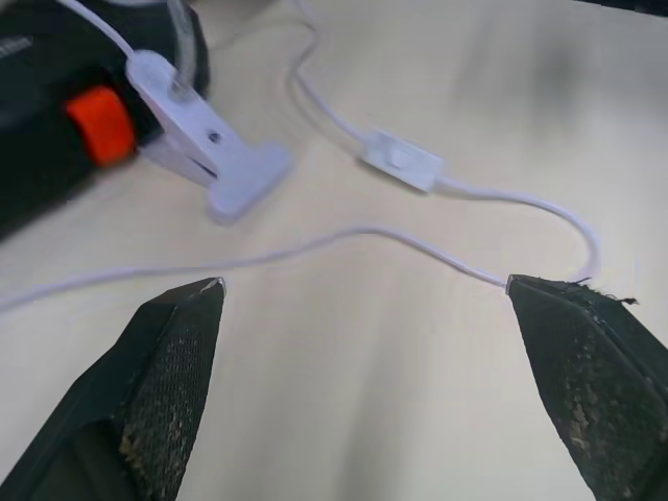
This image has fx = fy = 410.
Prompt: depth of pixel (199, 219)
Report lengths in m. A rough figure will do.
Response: 0.27 meters

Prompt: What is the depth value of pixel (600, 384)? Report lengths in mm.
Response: 68 millimeters

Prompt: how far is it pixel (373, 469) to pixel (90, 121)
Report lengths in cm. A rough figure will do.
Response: 26 centimeters

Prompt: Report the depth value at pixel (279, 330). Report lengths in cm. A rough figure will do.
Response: 22 centimeters

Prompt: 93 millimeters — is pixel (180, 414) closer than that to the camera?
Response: yes

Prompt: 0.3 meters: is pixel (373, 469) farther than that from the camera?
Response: no

